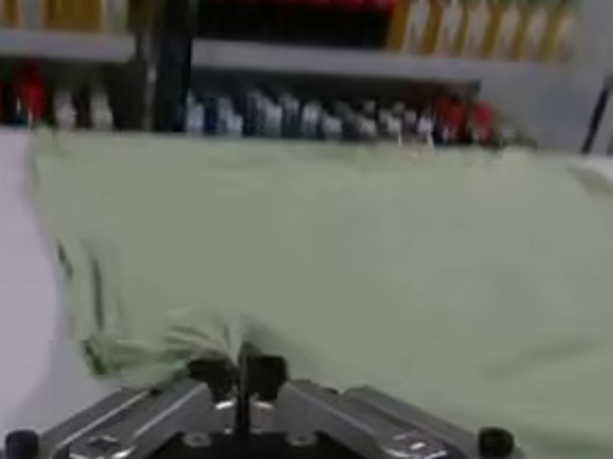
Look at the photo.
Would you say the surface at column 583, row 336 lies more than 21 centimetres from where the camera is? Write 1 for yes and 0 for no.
1
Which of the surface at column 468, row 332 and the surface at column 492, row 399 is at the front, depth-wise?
surface at column 492, row 399
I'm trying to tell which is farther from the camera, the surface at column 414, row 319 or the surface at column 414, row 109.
surface at column 414, row 109
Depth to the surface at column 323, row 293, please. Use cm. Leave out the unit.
45.0
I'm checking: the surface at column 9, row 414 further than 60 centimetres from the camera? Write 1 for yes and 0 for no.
0
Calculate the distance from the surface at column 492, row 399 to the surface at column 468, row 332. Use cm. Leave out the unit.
6.5
